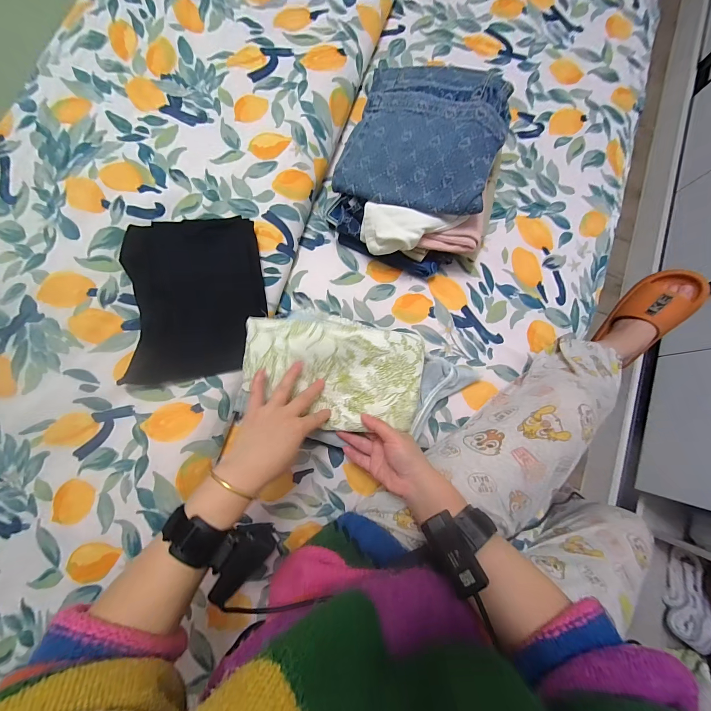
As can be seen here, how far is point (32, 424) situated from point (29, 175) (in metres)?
0.368

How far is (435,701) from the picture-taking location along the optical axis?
208 millimetres

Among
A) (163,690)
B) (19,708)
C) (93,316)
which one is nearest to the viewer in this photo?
(19,708)

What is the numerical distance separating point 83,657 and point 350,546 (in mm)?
263

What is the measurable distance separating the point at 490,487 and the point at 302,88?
665 millimetres

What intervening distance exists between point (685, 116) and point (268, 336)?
1.616 m

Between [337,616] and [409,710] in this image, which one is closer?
[409,710]

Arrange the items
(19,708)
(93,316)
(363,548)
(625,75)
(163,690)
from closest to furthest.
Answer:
(19,708)
(163,690)
(363,548)
(93,316)
(625,75)

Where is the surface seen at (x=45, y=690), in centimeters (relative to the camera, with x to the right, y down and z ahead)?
(-19.3, 20.8, 19.4)

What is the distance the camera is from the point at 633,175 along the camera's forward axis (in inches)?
47.70

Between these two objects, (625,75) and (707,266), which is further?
(707,266)

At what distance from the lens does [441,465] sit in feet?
1.372

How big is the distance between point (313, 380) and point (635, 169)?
157.0 centimetres

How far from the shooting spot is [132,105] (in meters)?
0.495

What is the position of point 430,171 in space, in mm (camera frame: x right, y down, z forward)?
(109, -268, 455)

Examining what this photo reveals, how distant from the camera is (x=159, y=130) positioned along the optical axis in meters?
0.491

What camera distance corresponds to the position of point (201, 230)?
44.2cm

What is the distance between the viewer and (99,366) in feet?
1.440

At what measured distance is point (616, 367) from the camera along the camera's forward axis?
20.58 inches

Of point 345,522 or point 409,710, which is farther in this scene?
point 345,522

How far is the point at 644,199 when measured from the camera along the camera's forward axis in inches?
44.23

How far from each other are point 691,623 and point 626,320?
0.817m

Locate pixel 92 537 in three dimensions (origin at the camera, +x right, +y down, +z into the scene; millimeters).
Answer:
(-334, 231, 396)
